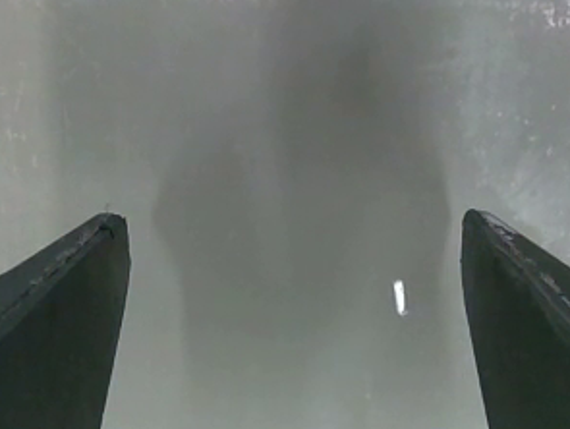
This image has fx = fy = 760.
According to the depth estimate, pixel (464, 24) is 0.15 m from the camera.
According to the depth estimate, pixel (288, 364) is 0.18 m from the camera.
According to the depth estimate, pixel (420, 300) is 0.17 m from the camera.
